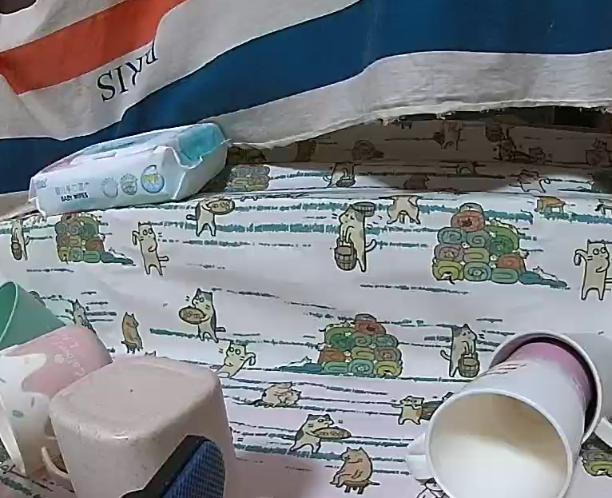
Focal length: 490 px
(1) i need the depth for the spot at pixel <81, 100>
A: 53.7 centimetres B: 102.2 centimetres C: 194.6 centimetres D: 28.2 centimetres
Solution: A
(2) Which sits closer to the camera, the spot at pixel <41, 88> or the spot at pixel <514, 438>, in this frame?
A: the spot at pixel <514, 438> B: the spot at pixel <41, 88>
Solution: A
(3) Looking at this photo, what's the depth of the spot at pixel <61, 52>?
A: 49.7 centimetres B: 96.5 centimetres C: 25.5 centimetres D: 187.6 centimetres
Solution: A
